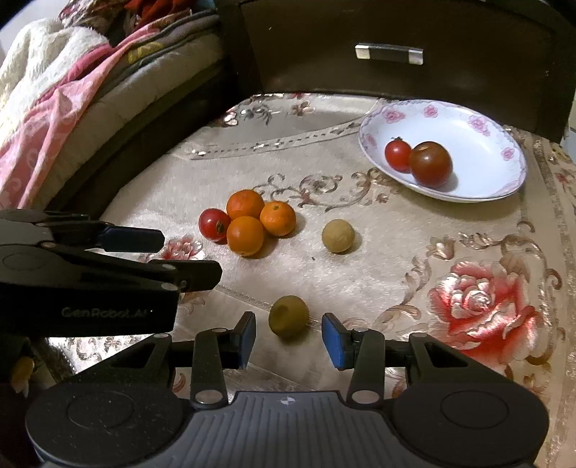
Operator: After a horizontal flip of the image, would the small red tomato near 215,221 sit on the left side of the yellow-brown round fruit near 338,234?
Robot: No
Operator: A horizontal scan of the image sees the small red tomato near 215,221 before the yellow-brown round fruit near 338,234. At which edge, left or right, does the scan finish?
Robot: Right
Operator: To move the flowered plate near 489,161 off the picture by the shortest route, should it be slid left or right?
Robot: Right
